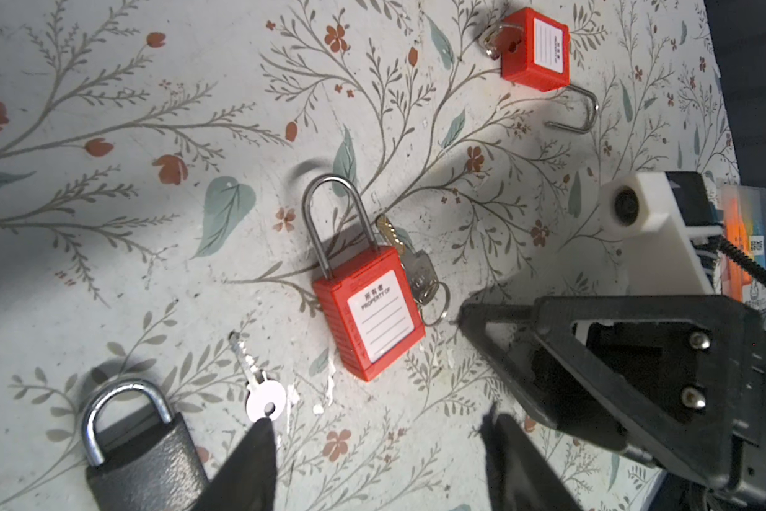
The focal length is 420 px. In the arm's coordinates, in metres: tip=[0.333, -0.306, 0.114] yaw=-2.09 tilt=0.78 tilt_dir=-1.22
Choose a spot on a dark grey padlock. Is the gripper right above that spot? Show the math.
Dark grey padlock: at (143, 466)
Where the gripper would land: (249, 352)
Offset right in the image ~ -0.039 m
Offset up in the image ~ -0.029 m
Image right, in the arm's axes = (cos(yaw), sin(yaw)) = (cos(-2.09), sin(-2.09)) = (-0.496, -0.868)
Image up, in the arm's axes = (-sin(yaw), cos(yaw)) = (0.868, -0.496)
Move = offset right * image right + offset up * image up = -0.039 * (-0.496, -0.868) + (-0.029) * (0.868, -0.496) = (-0.006, 0.048) m
New position = tip + move = (0.333, -0.306) + (-0.006, 0.048) = (0.327, -0.258) m
Distance to move = sqrt((-0.006)**2 + 0.048**2) = 0.048 m
Lined up (within 0.02 m)? 0.048 >= 0.02, so no
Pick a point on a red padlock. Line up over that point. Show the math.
Red padlock: at (372, 322)
Where the gripper would land: (249, 352)
Offset right in the image ~ 0.050 m
Offset up in the image ~ 0.010 m
Image right, in the arm's axes = (cos(yaw), sin(yaw)) = (cos(-2.09), sin(-2.09)) = (-0.496, -0.868)
Image up, in the arm's axes = (-sin(yaw), cos(yaw)) = (0.868, -0.496)
Move = offset right * image right + offset up * image up = 0.050 * (-0.496, -0.868) + 0.010 * (0.868, -0.496) = (-0.016, -0.048) m
New position = tip + move = (0.333, -0.306) + (-0.016, -0.048) = (0.317, -0.354) m
Distance to move = sqrt((-0.016)**2 + (-0.048)**2) = 0.051 m
Lined up to begin with (within 0.02 m)? 0.051 >= 0.02, so no
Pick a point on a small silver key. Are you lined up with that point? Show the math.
Small silver key: at (259, 388)
Where the gripper would land: (249, 352)
Offset right in the image ~ 0.005 m
Offset up in the image ~ -0.015 m
Image right, in the arm's axes = (cos(yaw), sin(yaw)) = (cos(-2.09), sin(-2.09)) = (-0.496, -0.868)
Image up, in the arm's axes = (-sin(yaw), cos(yaw)) = (0.868, -0.496)
Move = offset right * image right + offset up * image up = 0.005 * (-0.496, -0.868) + (-0.015) * (0.868, -0.496) = (-0.015, 0.003) m
New position = tip + move = (0.333, -0.306) + (-0.015, 0.003) = (0.318, -0.303) m
Distance to move = sqrt((-0.015)**2 + 0.003**2) = 0.015 m
Lined up (within 0.02 m)? 0.015 < 0.02, so yes
